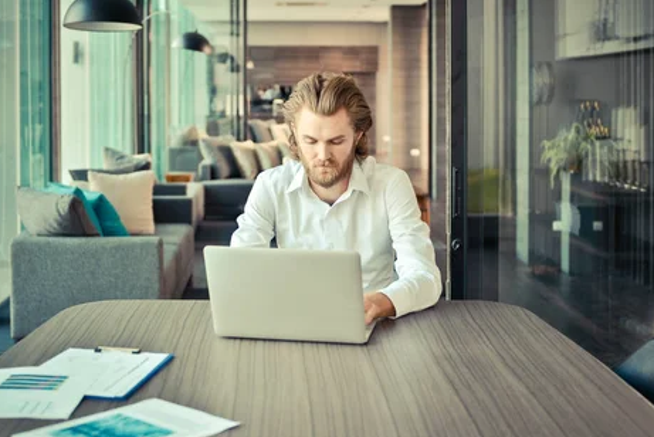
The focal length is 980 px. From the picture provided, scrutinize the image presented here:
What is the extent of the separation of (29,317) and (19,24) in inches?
75.4

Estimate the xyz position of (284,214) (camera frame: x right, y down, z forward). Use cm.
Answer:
(-13, -1, 297)

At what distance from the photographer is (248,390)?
175 cm

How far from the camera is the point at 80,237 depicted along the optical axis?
197 inches

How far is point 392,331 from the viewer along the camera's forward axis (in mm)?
2220

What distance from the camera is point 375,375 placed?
186cm

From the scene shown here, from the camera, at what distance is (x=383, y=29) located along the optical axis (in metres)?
17.7

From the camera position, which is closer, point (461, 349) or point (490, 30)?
point (461, 349)

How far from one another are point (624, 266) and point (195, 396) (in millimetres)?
2654

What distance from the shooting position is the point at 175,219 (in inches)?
293

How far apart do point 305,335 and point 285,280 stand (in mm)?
135

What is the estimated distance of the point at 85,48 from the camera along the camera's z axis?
7.63m

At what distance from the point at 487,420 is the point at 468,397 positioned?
0.13 metres

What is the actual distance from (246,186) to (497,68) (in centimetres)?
544

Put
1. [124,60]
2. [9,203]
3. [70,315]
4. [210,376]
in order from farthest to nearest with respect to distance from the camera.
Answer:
[124,60], [9,203], [70,315], [210,376]

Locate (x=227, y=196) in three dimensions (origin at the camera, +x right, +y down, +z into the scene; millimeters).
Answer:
(-964, -213, 9455)

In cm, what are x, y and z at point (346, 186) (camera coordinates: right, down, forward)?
(6, -10, 293)

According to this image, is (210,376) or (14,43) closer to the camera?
(210,376)

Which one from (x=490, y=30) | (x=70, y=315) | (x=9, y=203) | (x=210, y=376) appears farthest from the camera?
(x=9, y=203)

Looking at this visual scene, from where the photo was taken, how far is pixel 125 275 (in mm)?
4968

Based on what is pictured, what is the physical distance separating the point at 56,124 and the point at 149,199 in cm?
103

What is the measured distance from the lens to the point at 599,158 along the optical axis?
4001mm
